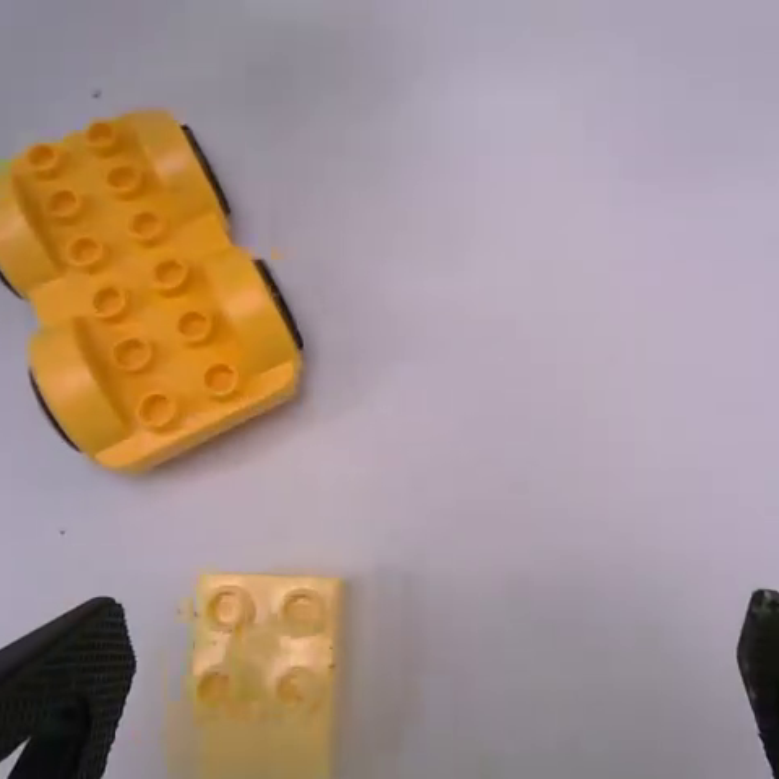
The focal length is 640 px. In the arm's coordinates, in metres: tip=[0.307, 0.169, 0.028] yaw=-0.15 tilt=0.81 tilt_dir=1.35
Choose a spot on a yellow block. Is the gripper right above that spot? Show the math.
Yellow block: pixel (262, 672)
Spot straight below the gripper: (415, 630)
Offset right in the picture ≈ -0.033 m
Offset up in the picture ≈ -0.008 m
Picture right, in the arm's axes = (cos(yaw), sin(yaw)) = (cos(-0.15), sin(-0.15)) = (0.989, -0.149)
Picture up, in the arm's axes = (-sin(yaw), cos(yaw)) = (0.149, 0.989)
Move = offset right · picture right + offset up · picture up = -0.033 · (0.989, -0.149) + (-0.008) · (0.149, 0.989) = (-0.034, -0.003) m
Target = tip + move = (0.307, 0.169) + (-0.034, -0.003) = (0.273, 0.166) m
Distance to move = √((-0.034)² + (-0.003)²) = 0.034 m
Lined up (within 0.02 m)? 0.034 ≥ 0.02, so no
